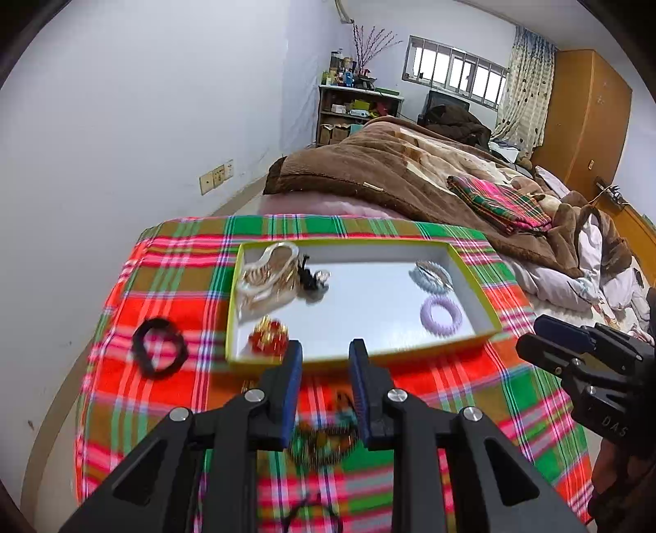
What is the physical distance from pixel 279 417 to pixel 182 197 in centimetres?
107.6

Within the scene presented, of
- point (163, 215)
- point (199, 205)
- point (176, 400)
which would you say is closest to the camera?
point (176, 400)

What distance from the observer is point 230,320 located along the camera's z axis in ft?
0.69

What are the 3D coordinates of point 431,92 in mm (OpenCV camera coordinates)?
(1033, -1812, 1744)

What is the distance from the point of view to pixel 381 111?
1.82 metres

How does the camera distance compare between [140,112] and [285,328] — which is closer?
[285,328]

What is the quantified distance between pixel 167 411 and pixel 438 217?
556mm

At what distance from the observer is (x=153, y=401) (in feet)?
0.55

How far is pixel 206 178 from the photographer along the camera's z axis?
989mm

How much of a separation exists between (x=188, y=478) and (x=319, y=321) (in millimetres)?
209

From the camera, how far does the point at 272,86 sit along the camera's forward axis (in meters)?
1.15

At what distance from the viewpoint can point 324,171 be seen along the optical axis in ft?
1.54

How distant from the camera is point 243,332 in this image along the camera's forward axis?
230 mm

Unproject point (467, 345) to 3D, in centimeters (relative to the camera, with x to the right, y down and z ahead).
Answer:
(15.1, 6.6, 22.8)

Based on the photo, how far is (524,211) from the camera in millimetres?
656

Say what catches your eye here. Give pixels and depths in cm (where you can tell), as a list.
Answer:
- black hair tie [160,352]
- brown blanket [390,172]: 53.4 cm
- dark beaded bracelet [323,439]
- red bead bracelet [269,338]
- shallow yellow-rimmed tray [369,301]: 27.6 cm
- purple coil tie [441,315]

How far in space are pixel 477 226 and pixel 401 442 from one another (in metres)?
0.64
